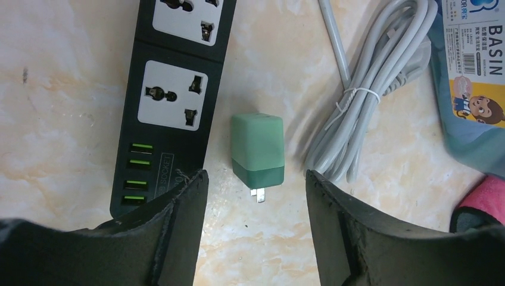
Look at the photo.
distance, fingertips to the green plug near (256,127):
3.0 centimetres.
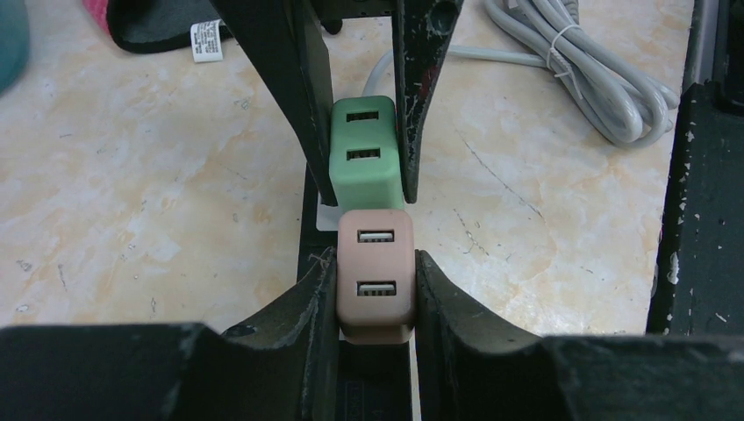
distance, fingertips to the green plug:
3.9 centimetres.
